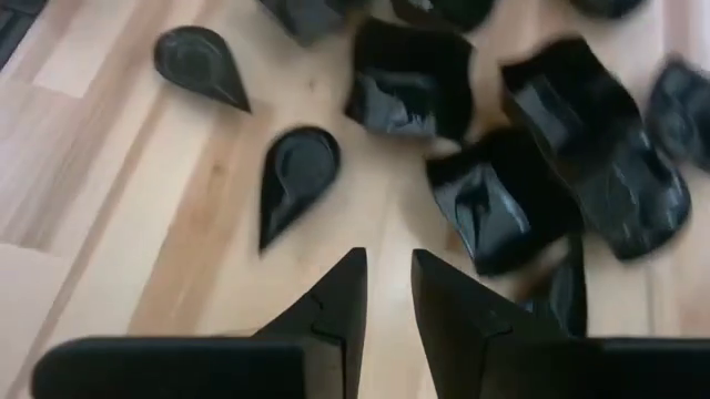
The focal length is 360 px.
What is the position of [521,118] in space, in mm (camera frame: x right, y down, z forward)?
(128, -64, 276)

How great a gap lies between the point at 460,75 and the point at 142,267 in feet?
0.821

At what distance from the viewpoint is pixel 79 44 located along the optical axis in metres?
0.257

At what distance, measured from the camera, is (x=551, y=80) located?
281mm

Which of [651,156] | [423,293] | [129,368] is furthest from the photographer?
[651,156]

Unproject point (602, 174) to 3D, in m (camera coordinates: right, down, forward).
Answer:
(0.175, -0.019, 0.253)

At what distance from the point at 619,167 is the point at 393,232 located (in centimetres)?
16.9

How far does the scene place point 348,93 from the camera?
0.891 feet

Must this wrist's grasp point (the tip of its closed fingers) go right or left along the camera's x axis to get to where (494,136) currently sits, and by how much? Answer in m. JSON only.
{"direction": "right", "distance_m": 0.090}

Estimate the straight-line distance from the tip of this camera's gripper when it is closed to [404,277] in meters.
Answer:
0.136

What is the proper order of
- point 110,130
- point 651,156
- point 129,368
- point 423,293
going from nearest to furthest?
point 129,368 → point 423,293 → point 110,130 → point 651,156

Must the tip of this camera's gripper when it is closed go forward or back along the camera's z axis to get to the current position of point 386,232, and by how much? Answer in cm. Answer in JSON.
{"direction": "forward", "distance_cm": 13.8}

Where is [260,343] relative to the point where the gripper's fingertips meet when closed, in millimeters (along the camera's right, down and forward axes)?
(-20, -4, -73)

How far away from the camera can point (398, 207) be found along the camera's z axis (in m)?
0.254

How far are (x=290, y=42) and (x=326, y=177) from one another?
0.370 ft

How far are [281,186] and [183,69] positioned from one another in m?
0.104

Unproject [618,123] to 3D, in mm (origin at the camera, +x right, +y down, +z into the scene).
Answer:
(196, -58, 267)

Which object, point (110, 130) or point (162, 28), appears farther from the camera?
point (162, 28)

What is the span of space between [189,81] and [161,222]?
9.5 centimetres

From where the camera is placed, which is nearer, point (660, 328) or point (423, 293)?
point (423, 293)

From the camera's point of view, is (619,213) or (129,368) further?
(619,213)

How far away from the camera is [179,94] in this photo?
0.842 feet

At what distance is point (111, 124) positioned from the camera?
242 millimetres

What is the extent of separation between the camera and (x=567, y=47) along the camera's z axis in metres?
0.282

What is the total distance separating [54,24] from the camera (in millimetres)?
259

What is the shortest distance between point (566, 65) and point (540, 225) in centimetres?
13.6

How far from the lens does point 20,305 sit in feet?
0.655
